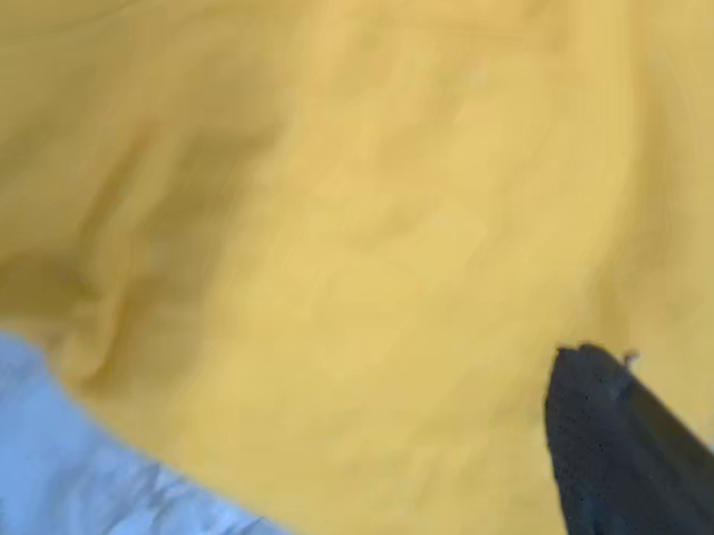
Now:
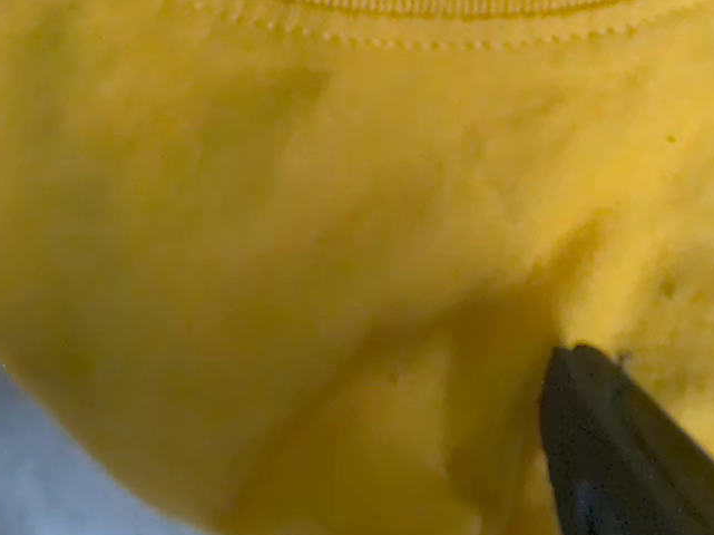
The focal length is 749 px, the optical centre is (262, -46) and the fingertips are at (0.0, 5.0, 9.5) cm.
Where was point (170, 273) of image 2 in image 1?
out of view
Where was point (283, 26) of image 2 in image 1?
out of view
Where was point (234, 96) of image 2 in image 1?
out of view
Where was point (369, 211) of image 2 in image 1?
[4, 148]
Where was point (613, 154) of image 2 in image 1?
[135, 91]
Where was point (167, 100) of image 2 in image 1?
out of view
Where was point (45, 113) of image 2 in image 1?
out of view
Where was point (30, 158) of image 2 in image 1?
out of view
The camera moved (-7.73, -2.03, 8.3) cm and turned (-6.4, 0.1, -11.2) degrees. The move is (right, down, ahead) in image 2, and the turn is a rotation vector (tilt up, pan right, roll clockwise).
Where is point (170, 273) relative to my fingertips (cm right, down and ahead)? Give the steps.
Match in image 1: out of view, so can't triangulate
Depth ≈ 9.9 cm
Right of the camera ≈ -1.2 cm
Down from the camera ≈ 3.9 cm
From the fingertips = (right, down, depth) − fingertips = (-1.2, 3.9, 9.9) − (0.0, 5.0, 9.5) = (-1.2, -1.1, 0.4) cm
If I closed now, would that point be between the fingertips? maybe
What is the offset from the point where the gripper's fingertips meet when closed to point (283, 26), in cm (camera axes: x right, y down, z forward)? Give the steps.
Match in image 1: out of view, so can't triangulate
Depth ≈ 9.8 cm
Right of the camera = (x − centre x) × depth ÷ focal length = (283 − 262) × 9.8 ÷ 749 = 0.3 cm
Down from the camera = (y − centre y) × depth ÷ focal length = (26 − (-46)) × 9.8 ÷ 749 = 0.9 cm
From the fingertips = (right, down, depth) − fingertips = (0.3, 0.9, 9.8) − (0.0, 5.0, 9.5) = (0.3, -4.1, 0.3) cm
If I closed now, would that point be between the fingertips? no
